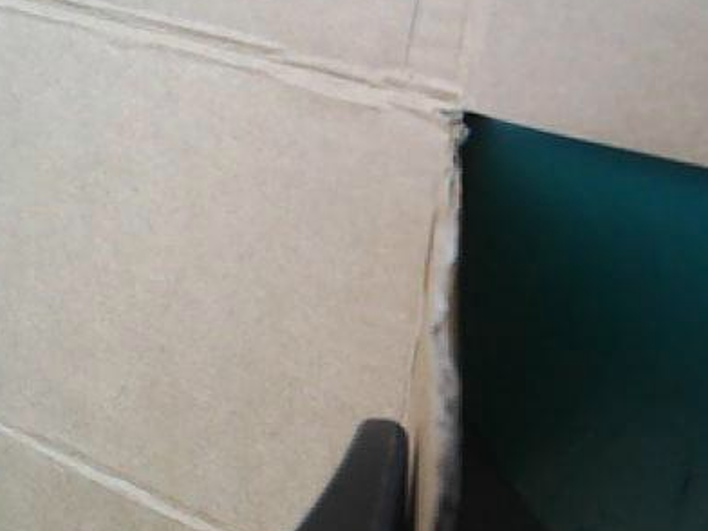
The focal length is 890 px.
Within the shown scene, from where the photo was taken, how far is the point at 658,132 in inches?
4.94

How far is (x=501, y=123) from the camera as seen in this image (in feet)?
0.45

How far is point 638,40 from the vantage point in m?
0.12

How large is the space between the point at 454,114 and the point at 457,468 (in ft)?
0.20

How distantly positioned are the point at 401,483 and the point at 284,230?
0.244 feet

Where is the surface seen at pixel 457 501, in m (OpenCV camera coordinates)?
(0.011, 0.025, 0.095)

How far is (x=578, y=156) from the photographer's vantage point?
0.13 meters

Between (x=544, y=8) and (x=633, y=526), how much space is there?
3.30 inches

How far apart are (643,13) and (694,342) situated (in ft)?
0.16

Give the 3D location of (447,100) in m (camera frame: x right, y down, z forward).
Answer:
(0.015, -0.026, 0.141)

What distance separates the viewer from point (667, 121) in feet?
0.41

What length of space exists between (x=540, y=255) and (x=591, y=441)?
0.105ft

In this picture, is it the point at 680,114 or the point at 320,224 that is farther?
the point at 320,224

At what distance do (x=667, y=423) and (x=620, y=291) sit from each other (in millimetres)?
22

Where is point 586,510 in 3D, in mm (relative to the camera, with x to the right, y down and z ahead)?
(39, 41, 149)

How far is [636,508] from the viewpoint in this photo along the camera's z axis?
0.14 metres

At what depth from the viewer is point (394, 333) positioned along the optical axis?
0.521ft

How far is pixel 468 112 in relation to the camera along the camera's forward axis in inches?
5.48

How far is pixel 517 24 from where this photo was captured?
13.2cm
